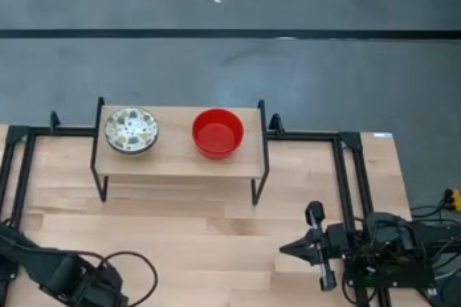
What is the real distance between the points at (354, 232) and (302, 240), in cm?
10.6
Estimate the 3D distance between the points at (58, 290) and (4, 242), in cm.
11.6
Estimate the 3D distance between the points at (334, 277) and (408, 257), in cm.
16.1
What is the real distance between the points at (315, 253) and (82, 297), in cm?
46.9
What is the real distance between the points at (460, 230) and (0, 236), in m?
0.880
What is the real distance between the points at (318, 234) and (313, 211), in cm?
5.1
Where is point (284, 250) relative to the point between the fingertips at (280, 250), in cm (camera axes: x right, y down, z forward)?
0.6, -0.1, -0.8
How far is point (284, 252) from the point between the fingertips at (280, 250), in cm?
1.0
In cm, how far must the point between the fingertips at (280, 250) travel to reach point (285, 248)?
1.3
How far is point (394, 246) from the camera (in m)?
0.834
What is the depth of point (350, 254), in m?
0.808
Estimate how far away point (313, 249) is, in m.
0.867
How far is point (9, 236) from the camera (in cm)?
68.1
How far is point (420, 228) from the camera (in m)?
0.865
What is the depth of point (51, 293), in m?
0.697
